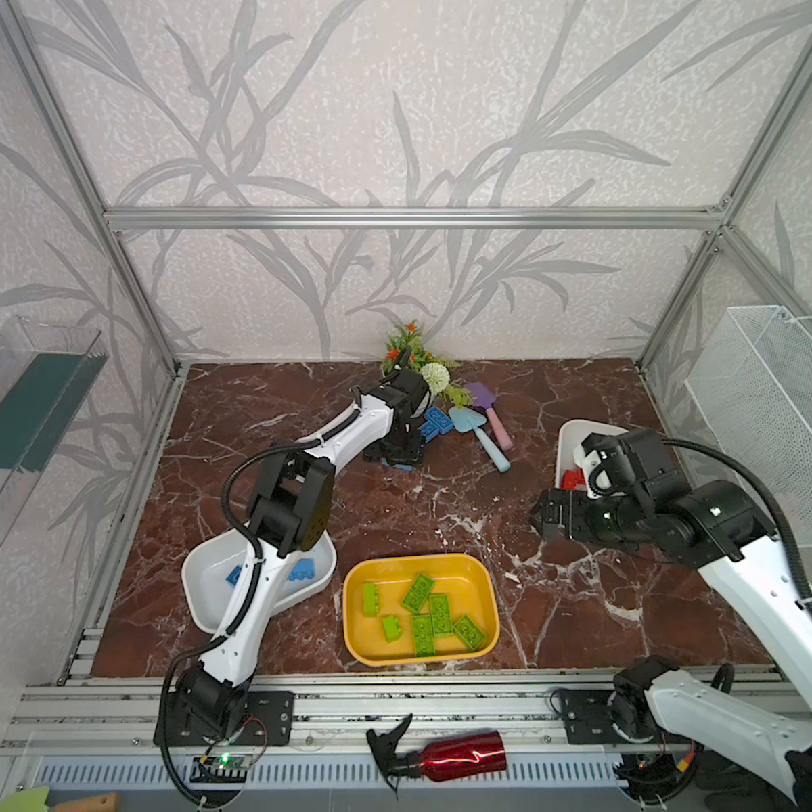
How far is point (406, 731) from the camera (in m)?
0.738
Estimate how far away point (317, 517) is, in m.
0.621
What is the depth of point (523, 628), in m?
0.837
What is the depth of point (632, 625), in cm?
84.4
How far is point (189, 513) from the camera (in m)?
0.974
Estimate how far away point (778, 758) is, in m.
0.470
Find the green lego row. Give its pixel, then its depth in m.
(392, 628), 0.810 m
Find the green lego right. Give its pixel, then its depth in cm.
(417, 593), 85.2 cm
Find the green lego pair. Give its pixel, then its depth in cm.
(438, 622), 81.9 cm
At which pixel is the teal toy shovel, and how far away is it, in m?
(464, 420), 1.090 m
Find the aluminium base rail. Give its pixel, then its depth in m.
(334, 715), 0.765 m
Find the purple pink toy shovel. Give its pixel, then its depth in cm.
(483, 395), 116.2 cm
